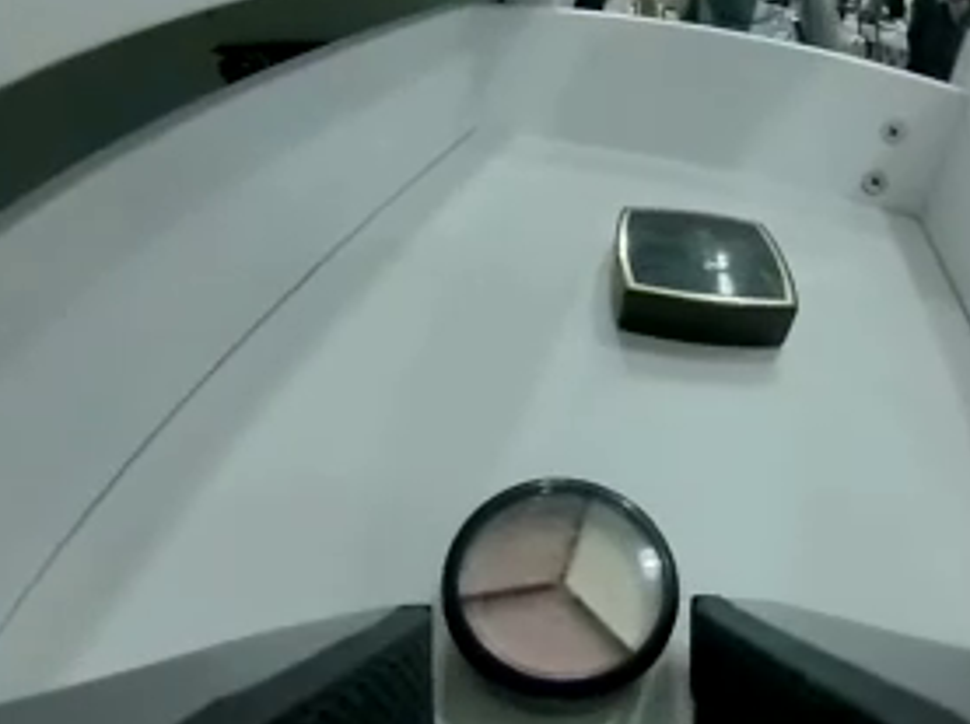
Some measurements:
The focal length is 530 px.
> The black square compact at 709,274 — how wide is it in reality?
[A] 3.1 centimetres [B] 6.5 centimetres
B
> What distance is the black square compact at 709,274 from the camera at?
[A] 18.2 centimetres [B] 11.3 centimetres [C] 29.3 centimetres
A
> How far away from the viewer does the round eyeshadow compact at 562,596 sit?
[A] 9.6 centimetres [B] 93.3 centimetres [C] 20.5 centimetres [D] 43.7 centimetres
A
